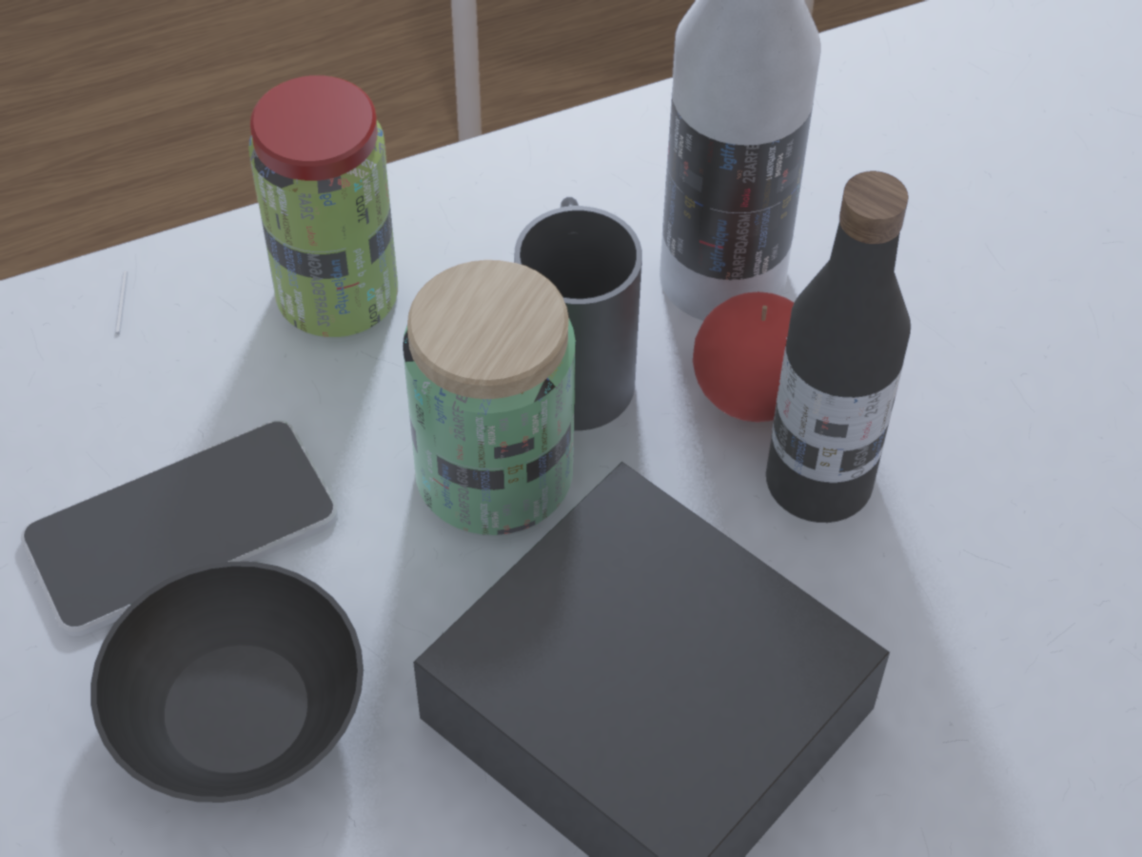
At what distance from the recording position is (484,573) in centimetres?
104.8

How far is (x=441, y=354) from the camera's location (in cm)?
96.0

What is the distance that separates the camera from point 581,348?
41.00 inches

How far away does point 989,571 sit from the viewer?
1.051 m

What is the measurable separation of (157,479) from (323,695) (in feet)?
0.547

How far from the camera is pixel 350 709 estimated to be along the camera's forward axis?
959 mm

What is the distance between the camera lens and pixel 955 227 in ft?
3.916

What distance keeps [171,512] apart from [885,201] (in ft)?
1.385

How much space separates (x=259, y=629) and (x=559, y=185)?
356 mm

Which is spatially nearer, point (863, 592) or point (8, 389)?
point (863, 592)

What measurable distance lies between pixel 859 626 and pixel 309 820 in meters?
0.302

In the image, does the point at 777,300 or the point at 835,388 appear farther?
the point at 777,300

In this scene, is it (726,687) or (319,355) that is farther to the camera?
(319,355)

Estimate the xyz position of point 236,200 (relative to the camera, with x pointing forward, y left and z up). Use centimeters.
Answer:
(236.4, 40.4, 27.5)

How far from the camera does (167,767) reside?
96.6 centimetres

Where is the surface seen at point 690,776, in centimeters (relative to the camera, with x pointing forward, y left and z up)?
(91.3, -5.6, -16.2)

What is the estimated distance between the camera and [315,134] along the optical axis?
1.031 metres
